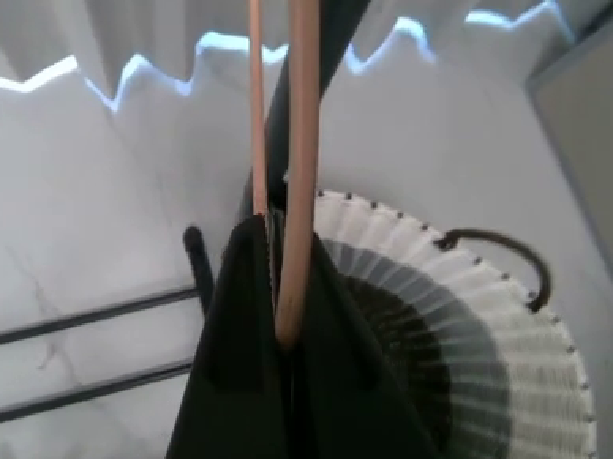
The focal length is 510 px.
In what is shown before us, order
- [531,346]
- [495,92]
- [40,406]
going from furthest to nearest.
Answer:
[495,92] → [40,406] → [531,346]

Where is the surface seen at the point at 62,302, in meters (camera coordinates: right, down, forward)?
(-0.489, 0.146, 0.958)

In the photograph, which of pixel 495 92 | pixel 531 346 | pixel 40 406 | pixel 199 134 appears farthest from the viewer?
pixel 495 92

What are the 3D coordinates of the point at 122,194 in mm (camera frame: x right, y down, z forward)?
(-393, -75, 1047)

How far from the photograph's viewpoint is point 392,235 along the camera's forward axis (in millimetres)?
717

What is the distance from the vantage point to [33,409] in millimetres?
889

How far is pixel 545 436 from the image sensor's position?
70.8cm

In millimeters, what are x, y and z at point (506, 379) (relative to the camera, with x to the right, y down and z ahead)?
(286, 219, 782)

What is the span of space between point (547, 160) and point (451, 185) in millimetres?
260

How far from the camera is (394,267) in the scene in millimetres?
822

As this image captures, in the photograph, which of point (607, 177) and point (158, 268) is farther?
point (607, 177)

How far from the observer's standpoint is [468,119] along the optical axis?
130.5cm

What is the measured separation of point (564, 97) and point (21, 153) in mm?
1232

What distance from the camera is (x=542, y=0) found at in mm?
1369

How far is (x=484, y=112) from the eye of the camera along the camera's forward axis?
1.32 meters

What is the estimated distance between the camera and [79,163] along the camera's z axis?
1043 millimetres

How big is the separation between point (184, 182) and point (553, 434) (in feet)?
2.60

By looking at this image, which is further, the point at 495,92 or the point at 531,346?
the point at 495,92

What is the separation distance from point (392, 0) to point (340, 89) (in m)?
0.22

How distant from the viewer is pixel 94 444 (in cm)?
90.5

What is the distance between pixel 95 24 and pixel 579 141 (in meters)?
1.07

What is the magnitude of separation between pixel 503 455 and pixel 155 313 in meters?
0.65

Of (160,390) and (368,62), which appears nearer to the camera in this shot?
(160,390)
